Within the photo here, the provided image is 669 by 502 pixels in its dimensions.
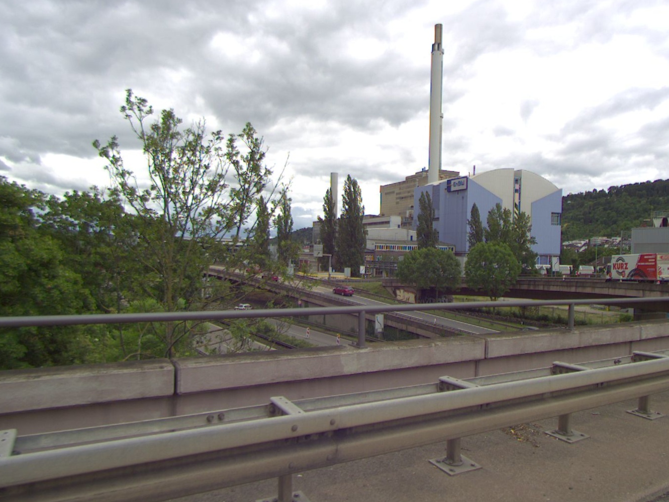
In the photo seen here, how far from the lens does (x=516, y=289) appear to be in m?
70.9

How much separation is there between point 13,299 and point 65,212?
12596mm

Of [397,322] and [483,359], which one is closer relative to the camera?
[483,359]

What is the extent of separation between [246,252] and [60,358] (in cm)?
1284

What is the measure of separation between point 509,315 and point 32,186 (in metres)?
67.2

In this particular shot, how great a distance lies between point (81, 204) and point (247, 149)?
25781 millimetres

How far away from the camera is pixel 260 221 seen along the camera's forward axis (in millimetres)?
11755

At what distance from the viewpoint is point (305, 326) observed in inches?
2394

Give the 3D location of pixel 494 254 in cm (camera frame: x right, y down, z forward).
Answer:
(2040, 42, 6181)

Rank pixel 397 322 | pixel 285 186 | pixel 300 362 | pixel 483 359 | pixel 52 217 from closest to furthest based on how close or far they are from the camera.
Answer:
1. pixel 483 359
2. pixel 285 186
3. pixel 52 217
4. pixel 300 362
5. pixel 397 322

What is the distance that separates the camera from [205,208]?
13284mm

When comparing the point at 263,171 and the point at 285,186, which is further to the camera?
the point at 285,186

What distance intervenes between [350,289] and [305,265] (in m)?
67.4

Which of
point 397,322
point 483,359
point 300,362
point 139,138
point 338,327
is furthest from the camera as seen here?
point 338,327

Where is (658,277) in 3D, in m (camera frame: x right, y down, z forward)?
(31.21, 2.47, 46.02)

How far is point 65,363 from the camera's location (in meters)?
20.7

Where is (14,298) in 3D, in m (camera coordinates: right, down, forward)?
(-11.69, 1.69, 18.31)

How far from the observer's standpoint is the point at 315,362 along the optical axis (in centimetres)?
4505

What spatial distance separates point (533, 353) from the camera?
216 inches

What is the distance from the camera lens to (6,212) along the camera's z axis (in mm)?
17618

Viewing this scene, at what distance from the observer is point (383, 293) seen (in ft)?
245

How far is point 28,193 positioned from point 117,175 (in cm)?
1187
